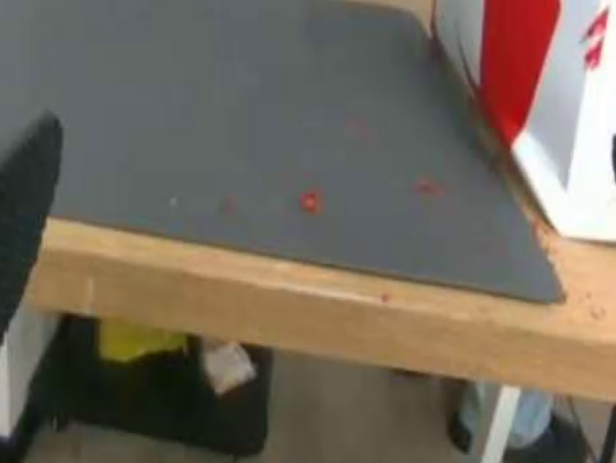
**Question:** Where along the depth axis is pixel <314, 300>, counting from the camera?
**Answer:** It's about 10.0 inches away.

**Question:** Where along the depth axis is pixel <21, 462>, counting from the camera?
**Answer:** It's about 50.1 inches away.

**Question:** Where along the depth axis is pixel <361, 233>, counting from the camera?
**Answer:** It's about 11.4 inches away.

